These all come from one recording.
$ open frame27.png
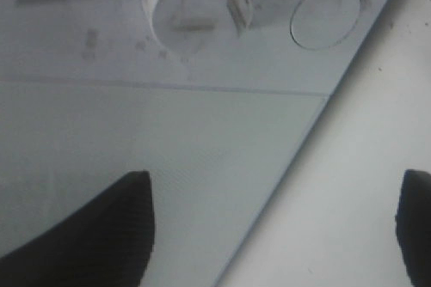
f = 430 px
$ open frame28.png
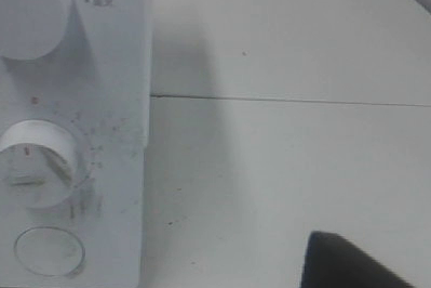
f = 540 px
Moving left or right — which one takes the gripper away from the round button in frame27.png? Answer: Left.
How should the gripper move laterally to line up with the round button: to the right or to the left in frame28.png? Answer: Left.
